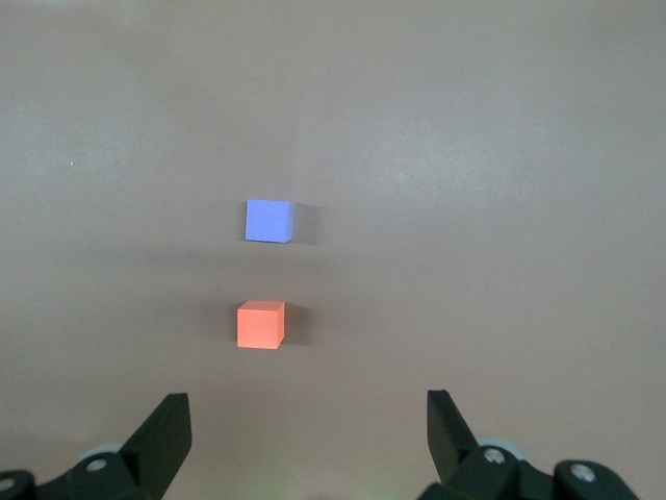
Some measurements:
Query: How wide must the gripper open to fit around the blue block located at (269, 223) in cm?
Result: 6.6 cm
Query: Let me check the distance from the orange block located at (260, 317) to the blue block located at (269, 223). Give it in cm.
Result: 14.3 cm
